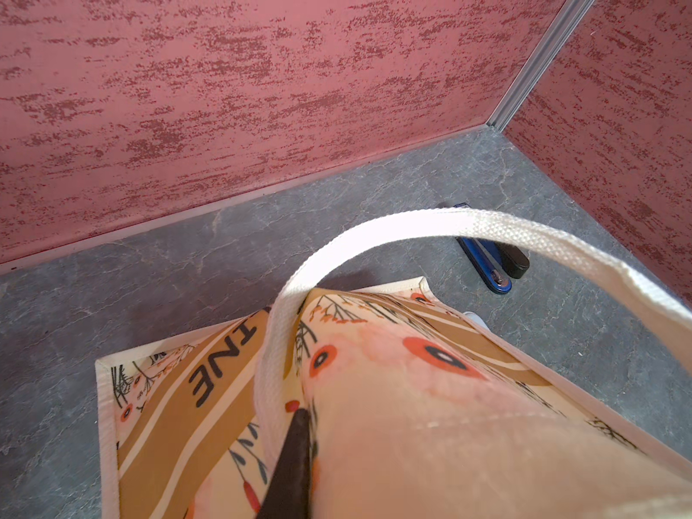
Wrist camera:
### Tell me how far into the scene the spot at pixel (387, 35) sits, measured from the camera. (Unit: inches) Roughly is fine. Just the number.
16

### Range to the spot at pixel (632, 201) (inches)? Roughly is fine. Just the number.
25

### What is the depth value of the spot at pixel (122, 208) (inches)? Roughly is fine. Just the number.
15

